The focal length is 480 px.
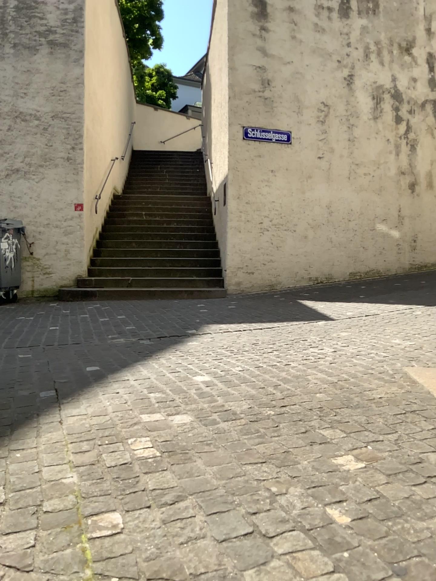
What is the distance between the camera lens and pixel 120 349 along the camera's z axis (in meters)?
3.82

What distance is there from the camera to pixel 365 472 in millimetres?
1626

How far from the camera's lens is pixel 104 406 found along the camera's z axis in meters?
2.27

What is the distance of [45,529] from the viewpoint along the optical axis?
4.27 ft

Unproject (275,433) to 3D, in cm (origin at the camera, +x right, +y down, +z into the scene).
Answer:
(23, 59, 195)

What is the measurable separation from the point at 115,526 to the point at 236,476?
0.44m

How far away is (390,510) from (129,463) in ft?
2.82

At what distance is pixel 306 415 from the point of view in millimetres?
2156

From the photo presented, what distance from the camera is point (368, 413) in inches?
86.0

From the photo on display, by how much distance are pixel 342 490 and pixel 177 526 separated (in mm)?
537

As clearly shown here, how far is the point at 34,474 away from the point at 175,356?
6.29 ft

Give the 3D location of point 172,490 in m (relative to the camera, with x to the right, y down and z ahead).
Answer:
(-0.14, 0.63, 1.50)

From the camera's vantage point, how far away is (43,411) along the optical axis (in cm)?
219

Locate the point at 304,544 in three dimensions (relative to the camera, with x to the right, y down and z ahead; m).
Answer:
(0.22, 0.66, 1.24)

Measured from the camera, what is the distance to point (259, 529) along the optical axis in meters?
1.30

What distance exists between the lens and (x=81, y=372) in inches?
118
